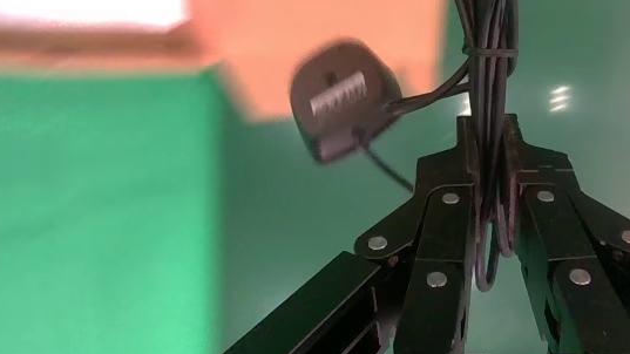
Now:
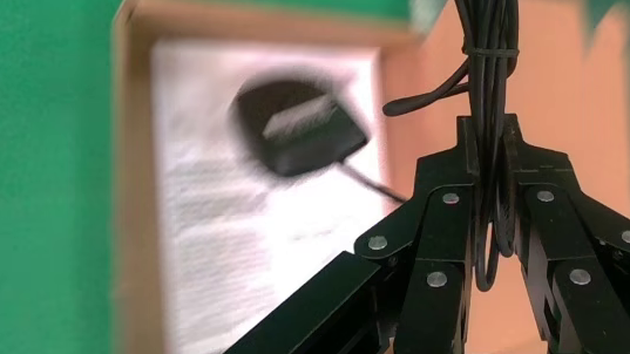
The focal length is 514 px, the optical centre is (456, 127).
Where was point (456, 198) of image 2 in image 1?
on the gripper
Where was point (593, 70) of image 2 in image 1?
out of view
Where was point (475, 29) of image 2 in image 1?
on the gripper
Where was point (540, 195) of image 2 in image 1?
on the gripper
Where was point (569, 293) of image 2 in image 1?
on the gripper
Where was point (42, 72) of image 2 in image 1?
out of view
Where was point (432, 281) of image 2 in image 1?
on the gripper
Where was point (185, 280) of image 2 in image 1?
out of view
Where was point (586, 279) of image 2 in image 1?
on the gripper
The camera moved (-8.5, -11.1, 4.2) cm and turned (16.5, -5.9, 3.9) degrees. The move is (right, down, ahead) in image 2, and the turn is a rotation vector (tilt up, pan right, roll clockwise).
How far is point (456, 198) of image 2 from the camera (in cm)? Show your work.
Same point in image 1: it moves with the camera, so can't triangulate
Estimated depth ≈ 11.6 cm
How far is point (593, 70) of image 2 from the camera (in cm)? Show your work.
Same point in image 1: out of view, so can't triangulate
Estimated depth ≈ 51.7 cm
